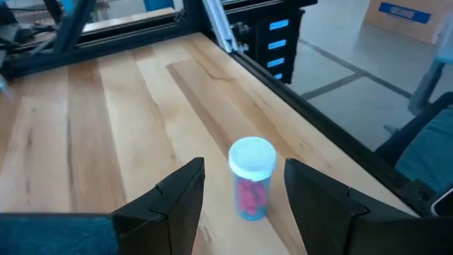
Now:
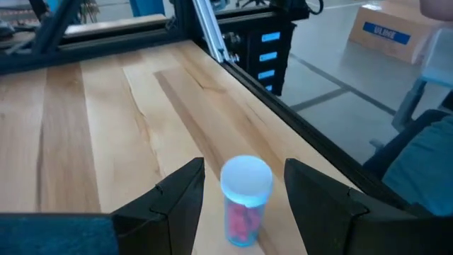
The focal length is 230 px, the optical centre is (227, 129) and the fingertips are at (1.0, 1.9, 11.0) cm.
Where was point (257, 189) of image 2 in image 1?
[262, 165]
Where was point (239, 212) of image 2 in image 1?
[247, 188]
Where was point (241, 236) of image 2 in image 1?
[250, 211]
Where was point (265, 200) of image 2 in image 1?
[270, 174]
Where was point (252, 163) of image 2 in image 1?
[258, 143]
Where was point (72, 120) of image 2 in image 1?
[94, 112]
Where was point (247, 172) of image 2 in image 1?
[252, 151]
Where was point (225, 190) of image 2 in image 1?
[233, 167]
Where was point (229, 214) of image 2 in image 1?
[238, 190]
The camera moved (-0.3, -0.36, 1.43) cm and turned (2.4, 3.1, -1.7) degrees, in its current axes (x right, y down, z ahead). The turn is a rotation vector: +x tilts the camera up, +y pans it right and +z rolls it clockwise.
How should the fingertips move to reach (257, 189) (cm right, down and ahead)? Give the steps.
Same point in image 1: (262, 165)
Lens distortion: small
Corrected for the turn = (262, 165) rotated by (-2.4, -3.1, 1.7) degrees = (248, 176)
Shift in y = 176 - 189 = -13 px
Pixels from centre = 176 - 129 = 47 px
Depth = (focal length * move down - pixels from centre * move ahead) / shift = (230 * (-0.36) - 47 * 1.43) / (-13) = (-82.8 - 67.21) / (-13) = -150.01 / (-13) = 11.5 cm
Right of the camera = (x - centre x) * depth / focal length = (257 - 227) * 11.5 / 230 = 1.5 cm
Down from the camera = (y - centre y) * depth / focal length = (189 - 129) * 11.5 / 230 = 3.0 cm
From the fingertips = (right, down, depth) - fingertips = (1.5, 3.0, 11.5) - (1.0, 1.9, 11.0) = (0.5, 1.1, 0.5) cm
Between the fingers? maybe
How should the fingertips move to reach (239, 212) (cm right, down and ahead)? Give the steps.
Same point in image 1: (247, 188)
Lens distortion: small, but the parallax is too slight for a reliable depth
Depth by eye ≈ 12.0 cm
Right of the camera = (x - centre x) * depth / focal length = (239 - 227) * 12.0 / 230 = 0.6 cm
Down from the camera = (y - centre y) * depth / focal length = (212 - 129) * 12.0 / 230 = 4.3 cm
From the fingertips = (right, down, depth) - fingertips = (0.6, 4.3, 12.0) - (1.0, 1.9, 11.0) = (-0.4, 2.4, 1.0) cm
Between the fingers? no
